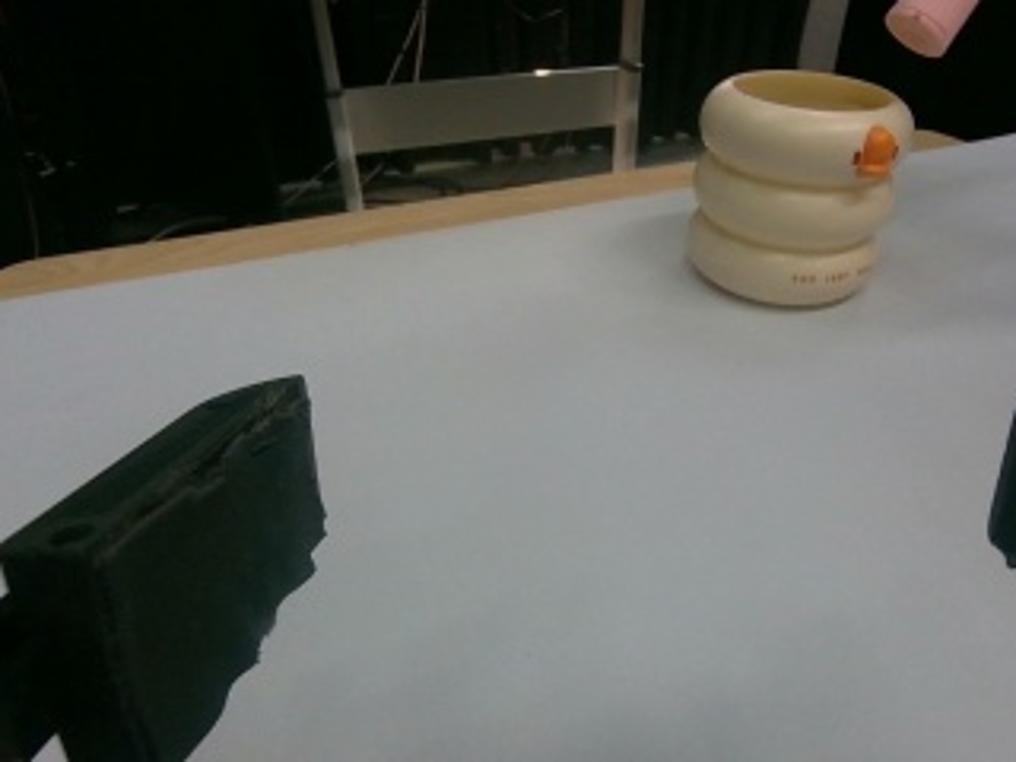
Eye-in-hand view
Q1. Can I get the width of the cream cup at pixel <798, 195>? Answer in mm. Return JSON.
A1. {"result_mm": 98}

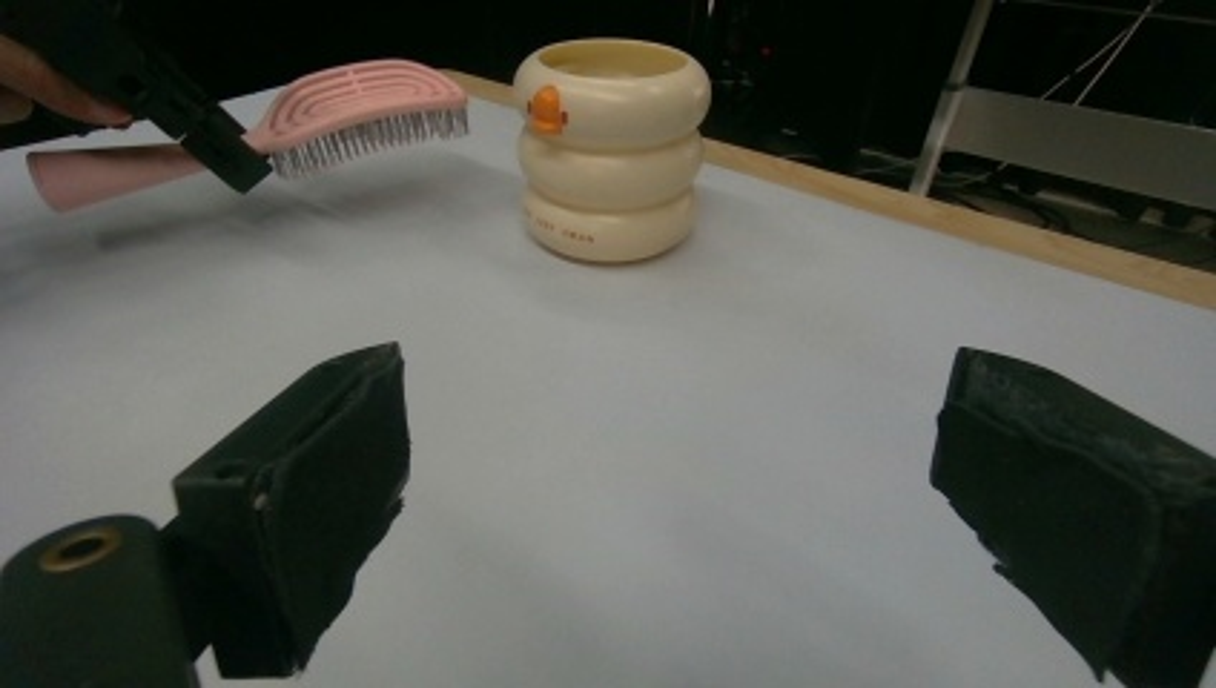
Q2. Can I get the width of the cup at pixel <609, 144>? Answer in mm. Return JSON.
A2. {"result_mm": 96}

